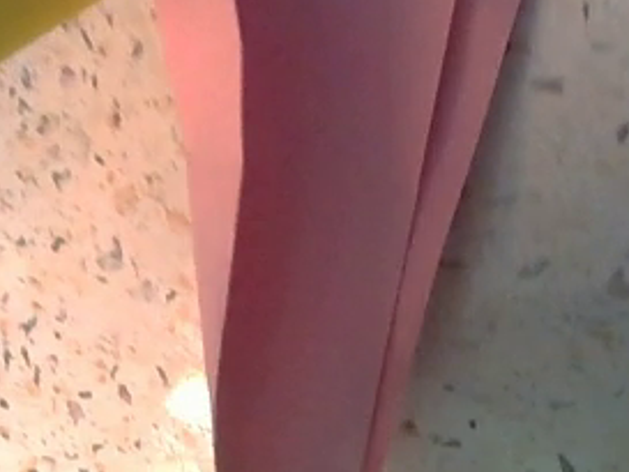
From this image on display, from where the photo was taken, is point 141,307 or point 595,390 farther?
point 141,307

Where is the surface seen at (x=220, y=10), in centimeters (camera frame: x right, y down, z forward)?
(-1.1, -2.7, 10.7)

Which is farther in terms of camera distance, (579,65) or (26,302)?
(26,302)

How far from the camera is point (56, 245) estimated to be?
0.131 meters

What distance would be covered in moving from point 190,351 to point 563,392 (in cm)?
4.9

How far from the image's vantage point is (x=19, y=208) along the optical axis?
0.439 feet

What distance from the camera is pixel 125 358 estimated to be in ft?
0.419

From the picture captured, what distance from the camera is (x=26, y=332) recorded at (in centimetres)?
13.5

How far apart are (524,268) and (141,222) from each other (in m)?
0.052

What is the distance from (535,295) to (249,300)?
0.113 ft

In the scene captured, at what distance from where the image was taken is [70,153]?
129 millimetres

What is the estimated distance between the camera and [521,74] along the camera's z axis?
101mm

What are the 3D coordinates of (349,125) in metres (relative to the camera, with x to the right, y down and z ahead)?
(0.004, -0.013, 0.106)

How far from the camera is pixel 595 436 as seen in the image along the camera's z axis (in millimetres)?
101

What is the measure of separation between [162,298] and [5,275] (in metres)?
0.029

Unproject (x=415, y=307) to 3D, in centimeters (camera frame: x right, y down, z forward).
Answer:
(1.2, 0.8, 10.8)

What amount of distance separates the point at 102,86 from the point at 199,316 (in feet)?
0.116

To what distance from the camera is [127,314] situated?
0.127 metres

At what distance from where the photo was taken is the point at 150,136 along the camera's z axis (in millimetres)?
122

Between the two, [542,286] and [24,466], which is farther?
[24,466]

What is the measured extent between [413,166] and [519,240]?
1.4 centimetres
